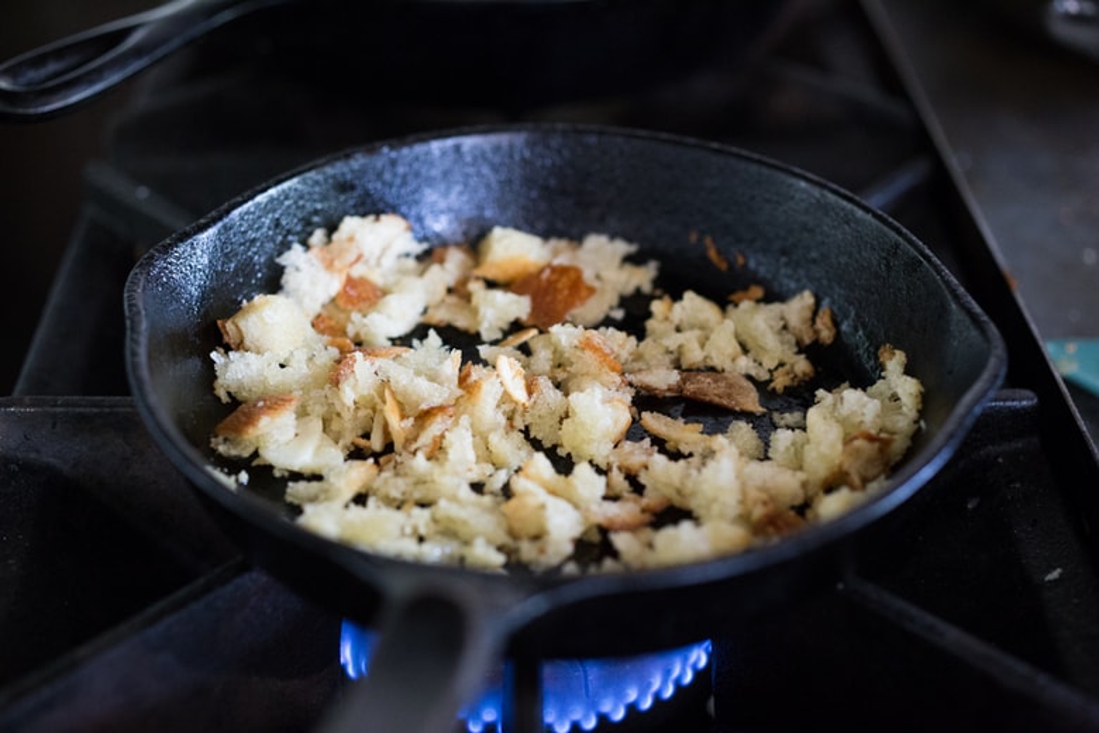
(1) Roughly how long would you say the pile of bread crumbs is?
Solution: approx. 20.3 cm
